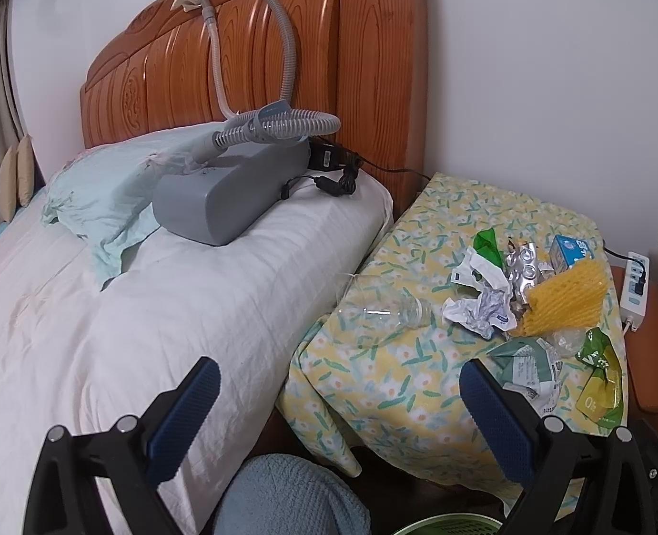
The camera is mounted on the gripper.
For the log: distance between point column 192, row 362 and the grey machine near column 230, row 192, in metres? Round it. The distance of point column 192, row 362 from the grey machine near column 230, row 192 is about 0.21 m.
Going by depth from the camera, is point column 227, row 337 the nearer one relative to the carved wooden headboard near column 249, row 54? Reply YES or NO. YES
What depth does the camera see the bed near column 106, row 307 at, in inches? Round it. Looking through the camera, the bed near column 106, row 307 is about 12 in away.
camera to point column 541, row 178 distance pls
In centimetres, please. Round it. Point column 541, row 178 has a depth from the camera of 49 cm.
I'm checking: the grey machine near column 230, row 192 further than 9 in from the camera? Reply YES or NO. YES
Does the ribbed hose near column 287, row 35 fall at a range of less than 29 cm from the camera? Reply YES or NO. NO
